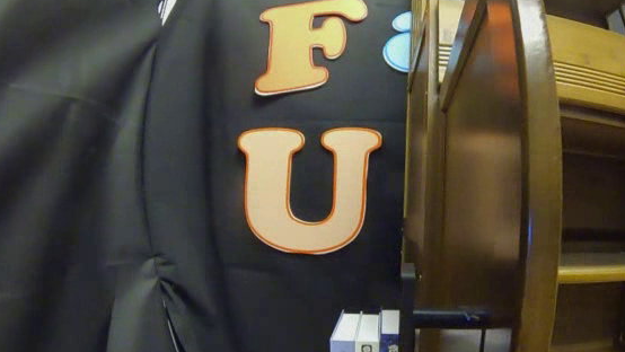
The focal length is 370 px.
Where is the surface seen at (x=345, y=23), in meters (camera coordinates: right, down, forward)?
(0.060, -0.436, 0.832)

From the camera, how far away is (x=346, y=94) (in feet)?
2.625

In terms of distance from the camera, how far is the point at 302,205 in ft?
2.625

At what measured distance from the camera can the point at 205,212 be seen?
2.806 feet

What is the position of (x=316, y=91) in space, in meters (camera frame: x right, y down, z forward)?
(0.002, -0.219, 0.813)

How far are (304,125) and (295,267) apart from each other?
365mm

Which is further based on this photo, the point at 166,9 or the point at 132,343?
the point at 166,9

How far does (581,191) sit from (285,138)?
0.670 metres

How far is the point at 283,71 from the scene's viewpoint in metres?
0.834

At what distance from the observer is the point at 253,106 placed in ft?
2.761

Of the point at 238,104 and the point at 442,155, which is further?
the point at 238,104

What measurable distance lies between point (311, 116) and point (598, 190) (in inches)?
26.49

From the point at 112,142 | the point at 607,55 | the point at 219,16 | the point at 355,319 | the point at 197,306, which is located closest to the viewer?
the point at 607,55

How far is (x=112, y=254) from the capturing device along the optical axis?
0.676 m

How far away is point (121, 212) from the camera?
72.0cm

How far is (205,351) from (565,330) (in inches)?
35.27

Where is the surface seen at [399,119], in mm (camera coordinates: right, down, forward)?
(188, -147, 777)

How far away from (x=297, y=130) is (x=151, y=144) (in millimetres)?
359

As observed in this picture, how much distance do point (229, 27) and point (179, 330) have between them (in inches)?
34.36

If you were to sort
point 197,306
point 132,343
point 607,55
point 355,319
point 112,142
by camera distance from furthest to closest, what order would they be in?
point 197,306 → point 112,142 → point 132,343 → point 355,319 → point 607,55

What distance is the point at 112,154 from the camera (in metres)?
0.726

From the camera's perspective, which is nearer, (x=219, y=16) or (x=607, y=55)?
(x=607, y=55)

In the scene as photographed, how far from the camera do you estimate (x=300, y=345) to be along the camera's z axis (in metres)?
0.796
